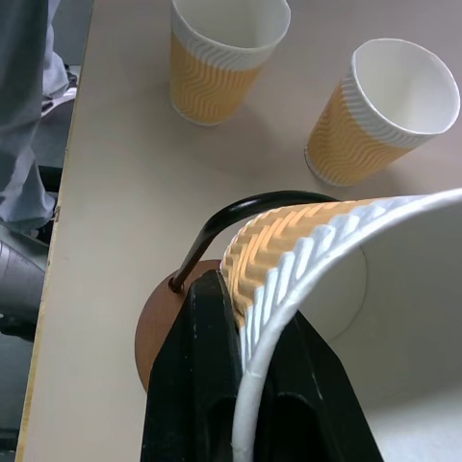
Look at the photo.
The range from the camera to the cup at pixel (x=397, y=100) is 27.4 centimeters.
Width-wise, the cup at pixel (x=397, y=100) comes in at 6.8 centimeters.
